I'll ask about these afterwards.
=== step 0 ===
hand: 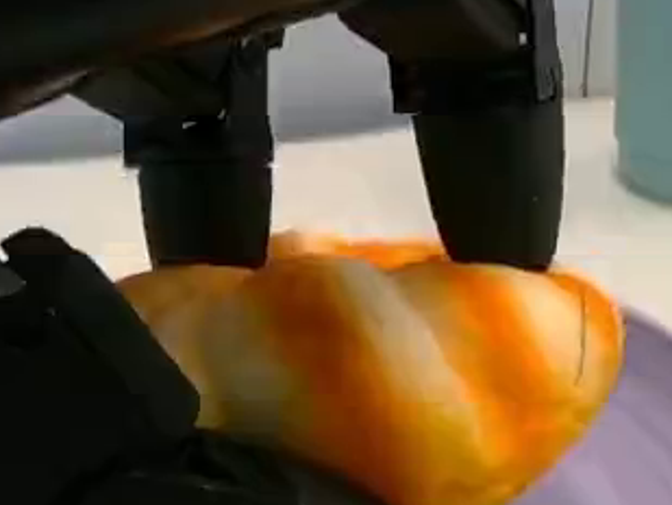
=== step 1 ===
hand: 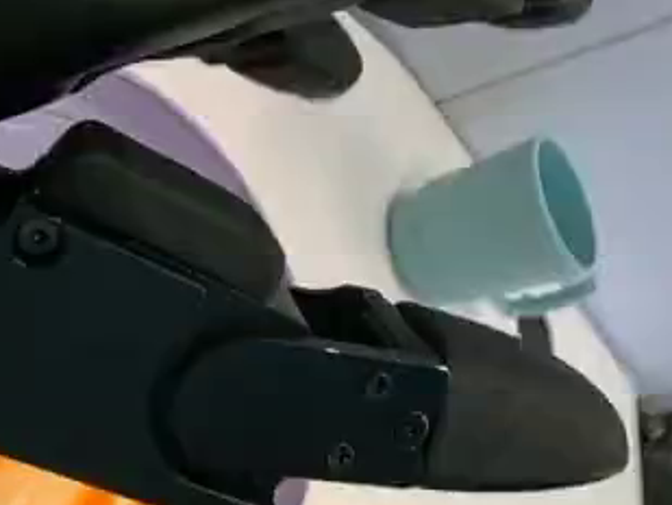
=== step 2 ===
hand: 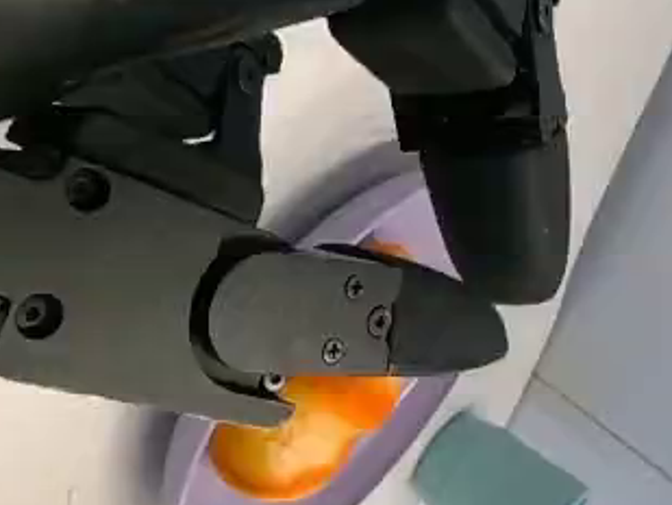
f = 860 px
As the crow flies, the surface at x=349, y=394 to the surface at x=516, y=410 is 40.9 centimeters.
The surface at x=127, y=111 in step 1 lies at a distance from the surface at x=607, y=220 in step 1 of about 37.8 centimeters.
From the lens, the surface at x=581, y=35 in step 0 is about 45.1 centimeters away.
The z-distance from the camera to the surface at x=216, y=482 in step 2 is 35.0 centimeters.
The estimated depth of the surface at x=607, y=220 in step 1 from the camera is 58.5 centimeters.
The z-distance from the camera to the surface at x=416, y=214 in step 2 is 35.2 centimeters.
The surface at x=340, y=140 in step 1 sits 45.8 centimeters from the camera.
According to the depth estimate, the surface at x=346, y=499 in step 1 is 38.2 centimeters from the camera.
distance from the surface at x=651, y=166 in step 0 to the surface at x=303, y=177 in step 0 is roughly 15.9 centimeters
